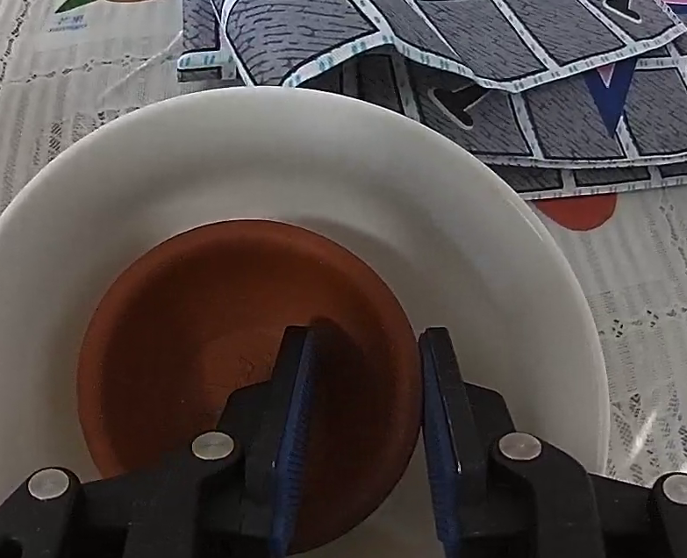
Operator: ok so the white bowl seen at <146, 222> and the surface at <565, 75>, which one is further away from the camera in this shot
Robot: the surface at <565, 75>
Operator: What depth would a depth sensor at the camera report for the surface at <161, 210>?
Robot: 4.3 inches
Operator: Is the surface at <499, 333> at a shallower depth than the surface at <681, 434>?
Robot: yep
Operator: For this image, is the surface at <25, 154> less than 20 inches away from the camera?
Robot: yep
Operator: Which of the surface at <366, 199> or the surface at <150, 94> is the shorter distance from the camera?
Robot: the surface at <366, 199>
